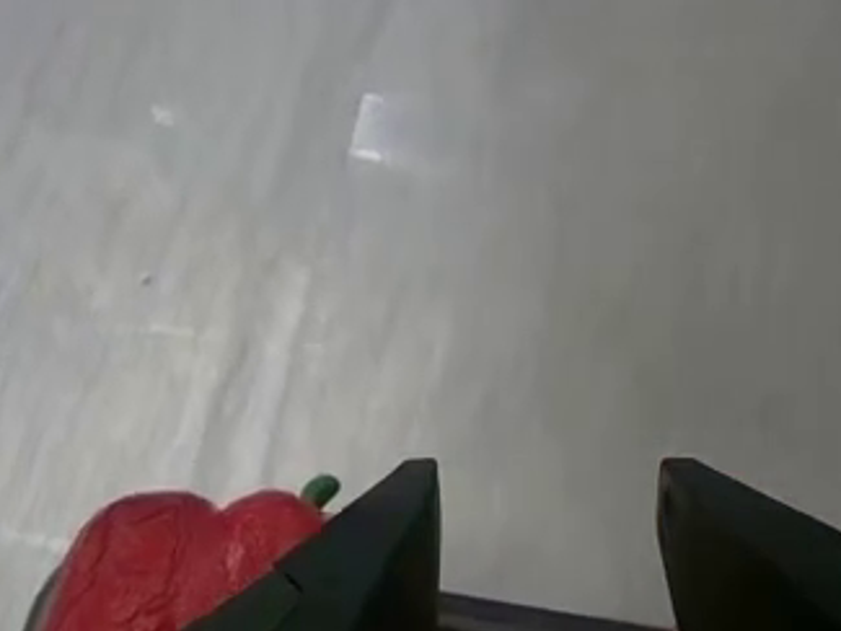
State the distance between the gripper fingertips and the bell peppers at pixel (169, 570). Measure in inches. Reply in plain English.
The bell peppers at pixel (169, 570) lies roughly 3 in from the fingertips.
